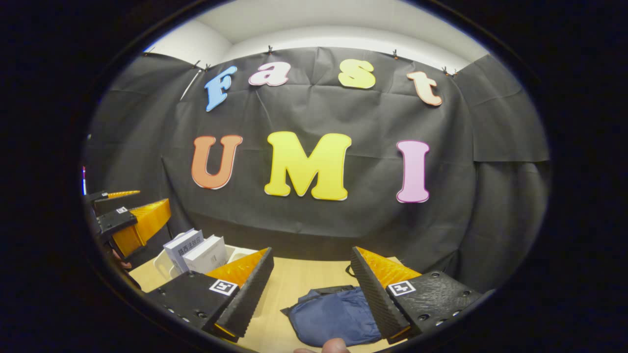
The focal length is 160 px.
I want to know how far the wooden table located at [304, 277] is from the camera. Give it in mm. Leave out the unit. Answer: 583
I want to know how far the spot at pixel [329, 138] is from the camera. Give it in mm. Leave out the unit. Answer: 612
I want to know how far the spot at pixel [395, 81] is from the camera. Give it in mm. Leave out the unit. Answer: 505
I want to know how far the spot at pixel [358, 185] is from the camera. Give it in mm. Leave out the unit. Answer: 627
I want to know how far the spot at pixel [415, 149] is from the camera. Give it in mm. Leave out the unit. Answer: 553
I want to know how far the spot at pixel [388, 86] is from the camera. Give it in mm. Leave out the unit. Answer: 522
